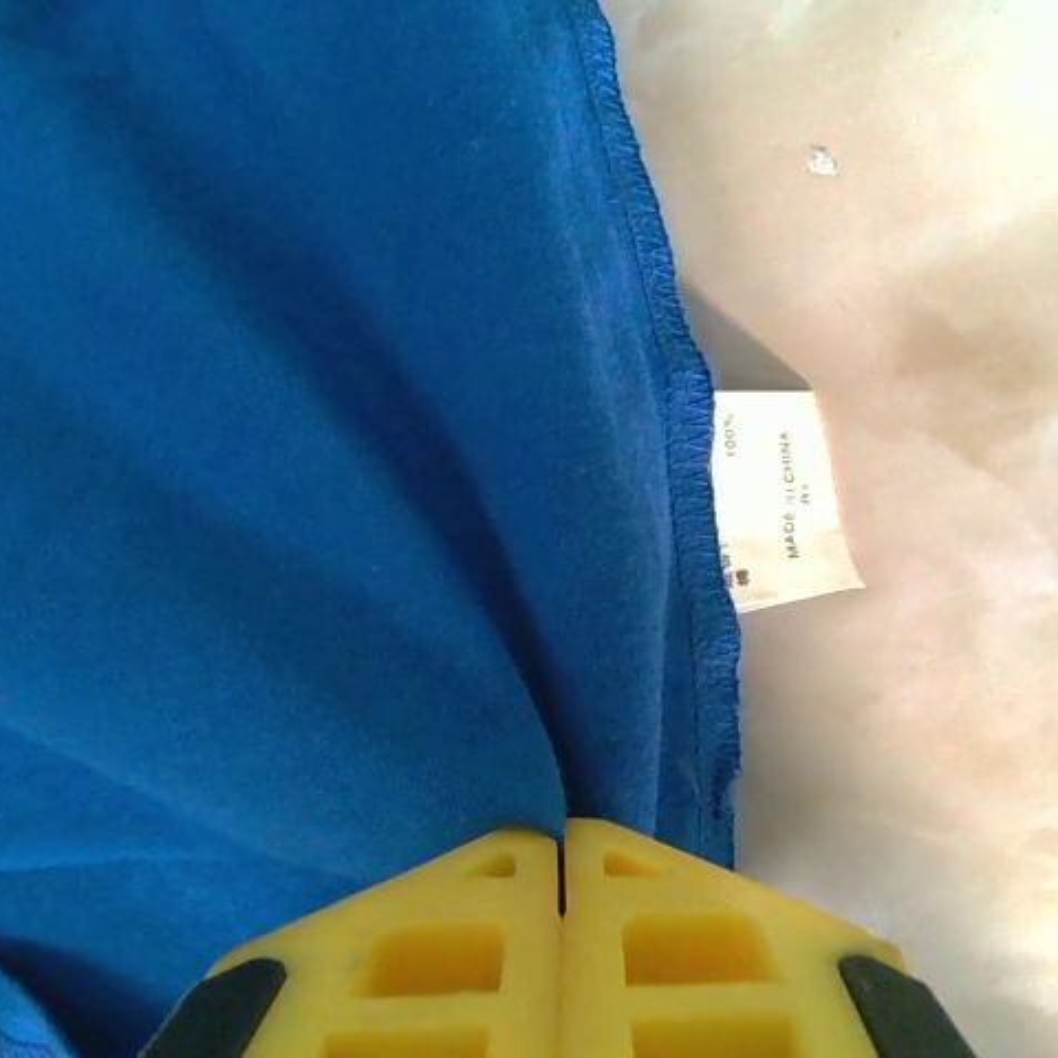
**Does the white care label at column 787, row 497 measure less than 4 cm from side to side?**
yes

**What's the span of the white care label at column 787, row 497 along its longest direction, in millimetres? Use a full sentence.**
The overall length of the white care label at column 787, row 497 works out to 33 mm.

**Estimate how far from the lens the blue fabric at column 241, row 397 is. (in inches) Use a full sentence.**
The blue fabric at column 241, row 397 sits 5.7 in from the camera.

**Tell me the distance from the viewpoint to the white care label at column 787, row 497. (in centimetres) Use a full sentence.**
Along the camera's viewing axis, the white care label at column 787, row 497 is 13.3 cm out.

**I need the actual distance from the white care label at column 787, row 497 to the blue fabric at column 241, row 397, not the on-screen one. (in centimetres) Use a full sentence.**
The straight-line distance between the white care label at column 787, row 497 and the blue fabric at column 241, row 397 is 9.1 cm.

